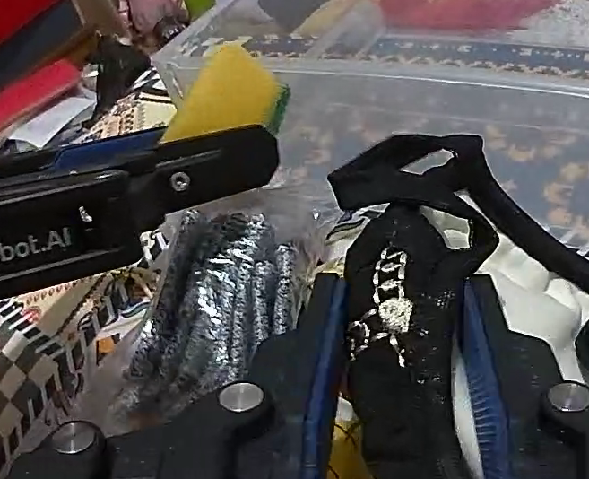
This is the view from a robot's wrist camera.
Measured from the camera, the farther of the spot at pixel 351,337 and the sponge at pixel 226,94 is the sponge at pixel 226,94.
Weighing the spot at pixel 320,28 against the spot at pixel 289,90 for camera distance, the nearer is the spot at pixel 289,90.
The range from the camera to the spot at pixel 399,119 is 17 centimetres.
Along the camera's viewing axis, the spot at pixel 314,420 is 8 centimetres out.
Straight-line distance, the sponge at pixel 226,94 to the spot at pixel 351,337: 9 centimetres.
The camera sees the spot at pixel 245,398 at a depth of 8 centimetres.
The segment joining the spot at pixel 245,398 and the spot at pixel 320,28 has a length of 25 centimetres.
From the viewpoint of this photo, the spot at pixel 420,420 is 10 centimetres away.
